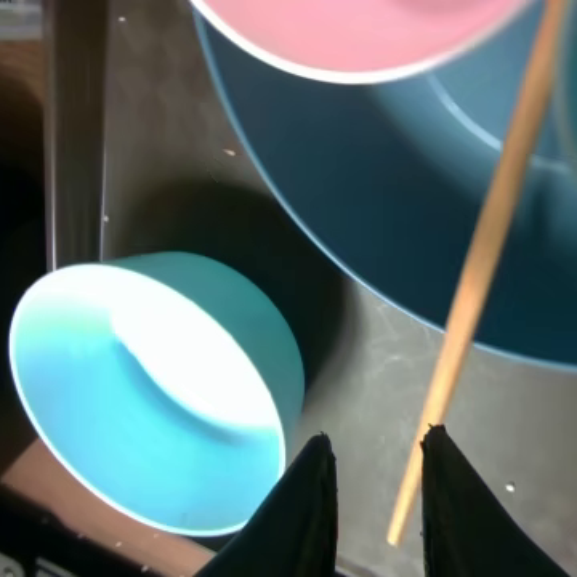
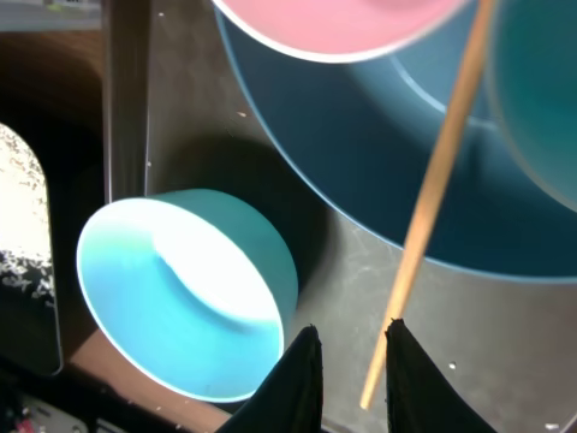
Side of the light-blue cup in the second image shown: left.
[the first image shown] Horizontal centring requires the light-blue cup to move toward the right.
